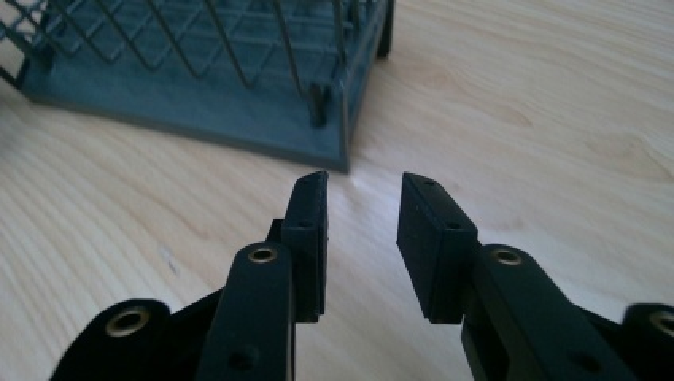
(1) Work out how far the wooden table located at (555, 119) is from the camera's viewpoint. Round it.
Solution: In camera coordinates, the wooden table located at (555, 119) has a depth of 19 cm.
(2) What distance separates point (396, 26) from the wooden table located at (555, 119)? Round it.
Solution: Measured point to point, point (396, 26) and the wooden table located at (555, 119) are 12 cm apart.
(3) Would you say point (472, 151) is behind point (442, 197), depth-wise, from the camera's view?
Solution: Yes.
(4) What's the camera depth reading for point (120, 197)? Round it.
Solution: The scene depth at point (120, 197) is 19 cm.
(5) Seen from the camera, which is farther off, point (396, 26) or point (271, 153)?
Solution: For point (396, 26) versus point (271, 153), the deeper object is point (396, 26).
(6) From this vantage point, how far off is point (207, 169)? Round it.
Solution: Measured from the camera, point (207, 169) is 19 cm away.
